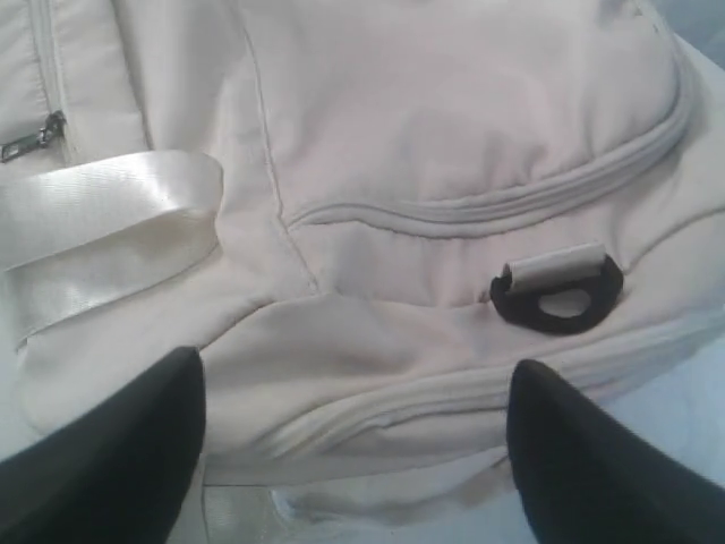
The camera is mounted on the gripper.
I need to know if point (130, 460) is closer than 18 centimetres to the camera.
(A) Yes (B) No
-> A
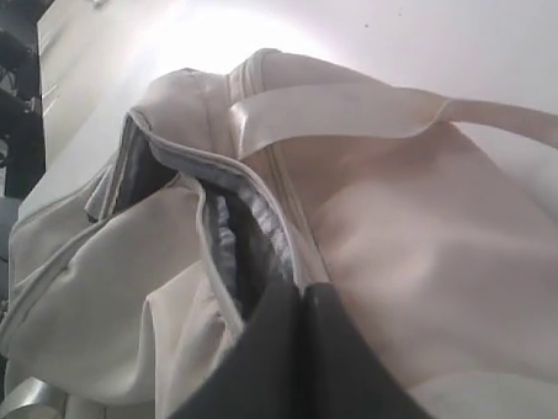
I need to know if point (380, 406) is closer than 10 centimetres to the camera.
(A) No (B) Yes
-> B
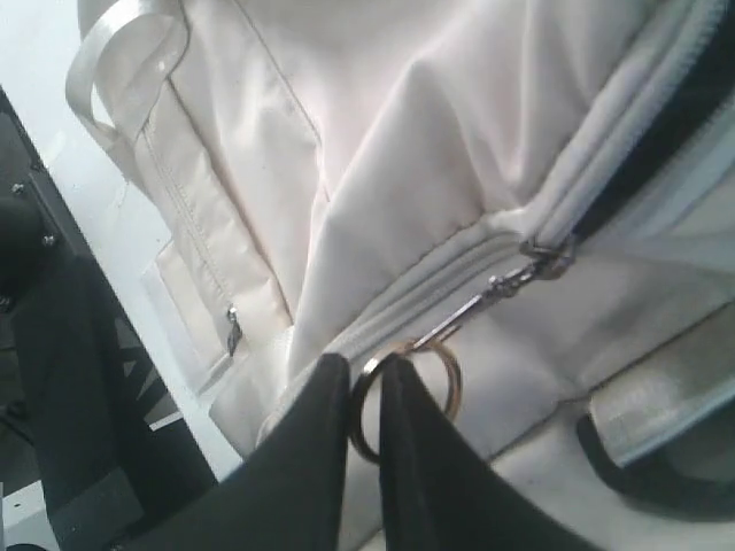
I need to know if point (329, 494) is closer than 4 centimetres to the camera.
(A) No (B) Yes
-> A
